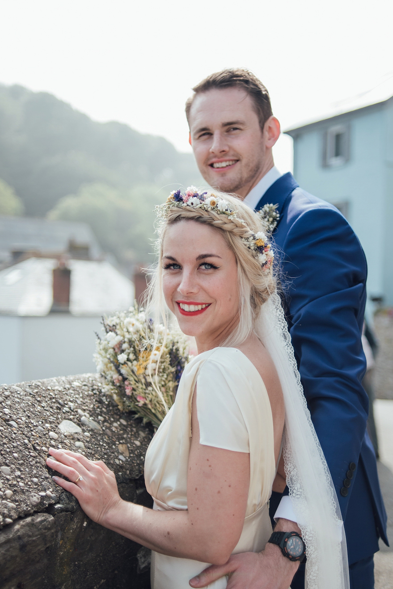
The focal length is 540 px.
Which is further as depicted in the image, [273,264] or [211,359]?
[273,264]

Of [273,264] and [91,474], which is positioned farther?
[273,264]

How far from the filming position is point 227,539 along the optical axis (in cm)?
162

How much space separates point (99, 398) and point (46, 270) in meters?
27.0

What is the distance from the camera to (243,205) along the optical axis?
6.64ft

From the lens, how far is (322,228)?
7.06 feet

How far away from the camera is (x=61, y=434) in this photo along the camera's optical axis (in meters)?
1.93

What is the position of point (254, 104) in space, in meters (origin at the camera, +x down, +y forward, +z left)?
(-0.92, 2.61, -0.28)

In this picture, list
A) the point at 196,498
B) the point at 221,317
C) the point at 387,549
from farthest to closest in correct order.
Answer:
the point at 387,549 > the point at 221,317 > the point at 196,498

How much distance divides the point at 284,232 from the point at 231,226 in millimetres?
466

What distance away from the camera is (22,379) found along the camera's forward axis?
2262 cm

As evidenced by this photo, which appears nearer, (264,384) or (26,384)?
(264,384)

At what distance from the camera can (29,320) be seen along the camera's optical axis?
23055mm

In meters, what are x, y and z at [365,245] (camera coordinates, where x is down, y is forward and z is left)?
(-1.78, 19.47, -6.15)

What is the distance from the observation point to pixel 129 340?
7.84 ft

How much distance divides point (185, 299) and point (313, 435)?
0.66 metres

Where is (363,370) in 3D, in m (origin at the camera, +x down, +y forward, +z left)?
(0.28, 1.97, -0.62)

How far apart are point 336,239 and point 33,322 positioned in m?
22.4

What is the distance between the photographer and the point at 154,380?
2.26 metres

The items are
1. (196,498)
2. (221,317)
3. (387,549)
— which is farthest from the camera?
(387,549)

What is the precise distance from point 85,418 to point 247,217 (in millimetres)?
1007

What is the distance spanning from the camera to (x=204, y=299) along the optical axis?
1.88 meters

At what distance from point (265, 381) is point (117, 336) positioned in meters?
0.86
